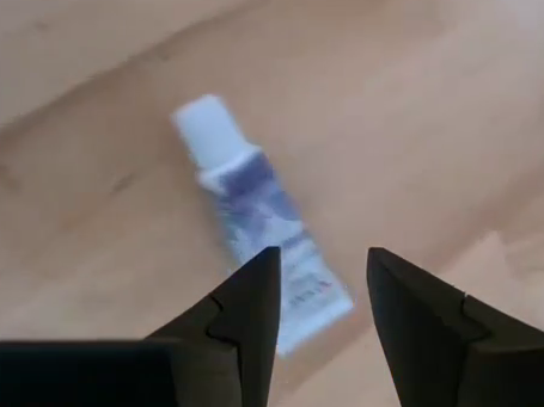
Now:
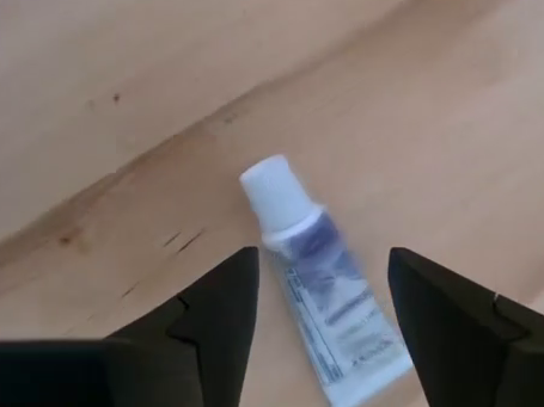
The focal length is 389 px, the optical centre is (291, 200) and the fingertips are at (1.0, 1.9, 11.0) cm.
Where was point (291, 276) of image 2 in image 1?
[224, 214]
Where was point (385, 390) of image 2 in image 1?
[325, 331]
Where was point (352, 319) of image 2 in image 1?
[288, 259]
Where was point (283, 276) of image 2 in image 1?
[217, 214]
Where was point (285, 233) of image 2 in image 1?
[216, 171]
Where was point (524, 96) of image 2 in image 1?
[461, 51]
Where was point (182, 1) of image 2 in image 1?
out of view
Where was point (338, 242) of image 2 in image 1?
[272, 183]
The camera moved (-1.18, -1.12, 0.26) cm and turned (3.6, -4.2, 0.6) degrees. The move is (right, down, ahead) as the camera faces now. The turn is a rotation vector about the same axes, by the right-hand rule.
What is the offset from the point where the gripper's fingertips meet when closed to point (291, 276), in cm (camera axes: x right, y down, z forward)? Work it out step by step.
Same point in image 1: (224, 214)
Lens distortion: small
Without the rotation = (224, 214) rotated by (-3.6, 4.2, -0.6) degrees = (253, 239)
Shift in x = 253 − 291 = -38 px
Pixels from centre = 253 − 291 = -38 px
Depth = (focal length × move right − pixels from centre × move ahead) / shift = (389 × (-1.18) − (-38) × 0.26) / (-38) = (-459.02 − (-9.88)) / (-38) = -449.14 / (-38) = 11.8 cm
Right of the camera = (x − centre x) × depth / focal length = (291 − 291) × 11.8 / 389 = 0.0 cm
Down from the camera = (y − centre y) × depth / focal length = (276 − 200) × 11.8 / 389 = 2.3 cm
From the fingertips = (right, down, depth) − fingertips = (0.0, 2.3, 11.8) − (1.0, 1.9, 11.0) = (-1.0, 0.4, 0.8) cm
If I closed now, would that point be between the fingertips? maybe
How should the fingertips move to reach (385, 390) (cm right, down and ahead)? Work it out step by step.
Same point in image 1: (325, 331)
Lens distortion: small
Without the rotation = (325, 331) rotated by (-3.6, 4.2, -0.6) degrees = (357, 360)
Shift in y = 360 − 390 = -30 px
Pixels from centre = 360 − 200 = 160 px
Depth = (focal length × move down − pixels from centre × move ahead) / shift = (389 × (-1.12) − 160 × 0.26) / (-30) = (-435.68 − 41.6) / (-30) = -477.28 / (-30) = 15.9 cm
Right of the camera = (x − centre x) × depth / focal length = (385 − 291) × 15.9 / 389 = 3.8 cm
Down from the camera = (y − centre y) × depth / focal length = (390 − 200) × 15.9 / 389 = 7.8 cm
From the fingertips = (right, down, depth) − fingertips = (3.8, 7.8, 15.9) − (1.0, 1.9, 11.0) = (2.8, 5.9, 4.9) cm
If I closed now, would that point be between the fingertips? no
